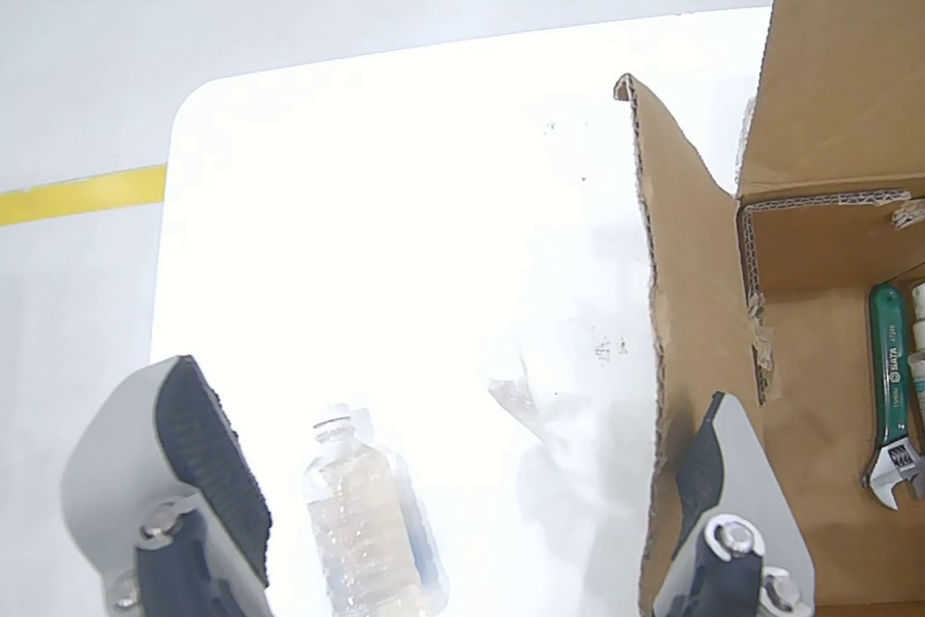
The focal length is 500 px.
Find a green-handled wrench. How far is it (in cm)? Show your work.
Location: (899, 461)
Endpoints: (895, 509), (902, 294)
Size in the image = √((902 − 895)² + (509 − 294)²) = 215 px
True size ≈ 15.0 cm
Distance from the camera = focal length × true size ÷ size in the image = 500 × 15.0 ÷ 215 = 34.9 cm
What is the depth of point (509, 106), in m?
0.42
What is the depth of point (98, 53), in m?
1.30
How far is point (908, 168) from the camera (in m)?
0.20
